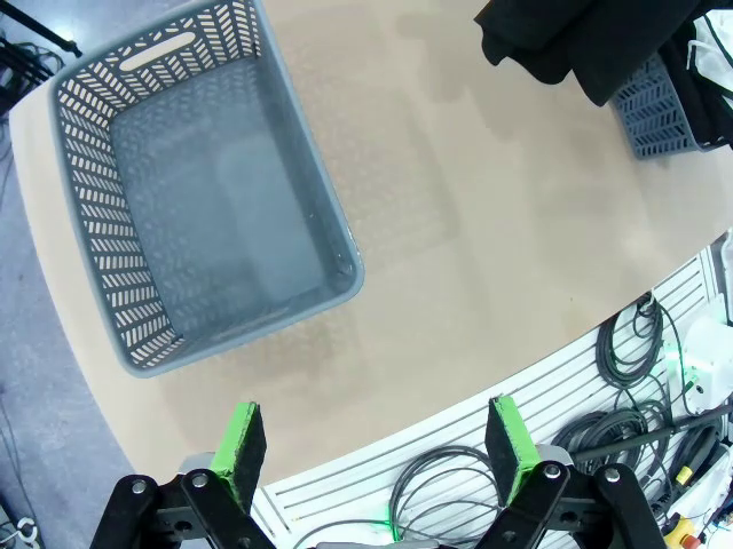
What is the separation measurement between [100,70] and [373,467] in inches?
25.40

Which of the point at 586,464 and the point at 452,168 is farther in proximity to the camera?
the point at 586,464

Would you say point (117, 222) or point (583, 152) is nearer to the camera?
point (117, 222)

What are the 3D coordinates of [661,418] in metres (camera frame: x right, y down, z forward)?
(0.619, 0.292, 0.669)

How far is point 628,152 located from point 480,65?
0.813 ft

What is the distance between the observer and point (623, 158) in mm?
486

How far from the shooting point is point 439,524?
62.1 centimetres

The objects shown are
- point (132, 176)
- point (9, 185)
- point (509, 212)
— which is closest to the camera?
point (132, 176)

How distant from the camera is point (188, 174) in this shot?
0.422 metres

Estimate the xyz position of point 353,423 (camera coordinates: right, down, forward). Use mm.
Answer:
(-12, 168, 458)

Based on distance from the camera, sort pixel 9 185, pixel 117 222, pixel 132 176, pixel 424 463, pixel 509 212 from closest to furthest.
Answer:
pixel 117 222, pixel 132 176, pixel 509 212, pixel 424 463, pixel 9 185

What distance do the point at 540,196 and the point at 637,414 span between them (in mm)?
497

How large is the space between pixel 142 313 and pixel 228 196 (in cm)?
15.5

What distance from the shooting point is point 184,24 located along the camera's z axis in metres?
0.317

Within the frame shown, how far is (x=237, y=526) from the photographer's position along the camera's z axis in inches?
2.96

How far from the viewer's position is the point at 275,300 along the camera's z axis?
1.433 feet

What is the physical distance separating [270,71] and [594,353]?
0.669 m

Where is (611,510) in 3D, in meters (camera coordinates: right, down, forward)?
(0.059, 0.055, 0.075)

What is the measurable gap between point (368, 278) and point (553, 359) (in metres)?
0.389

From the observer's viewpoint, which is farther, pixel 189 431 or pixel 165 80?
pixel 189 431

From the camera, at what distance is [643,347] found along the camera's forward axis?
2.158 ft

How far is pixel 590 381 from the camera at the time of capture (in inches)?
25.63

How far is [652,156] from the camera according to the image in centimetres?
45.3
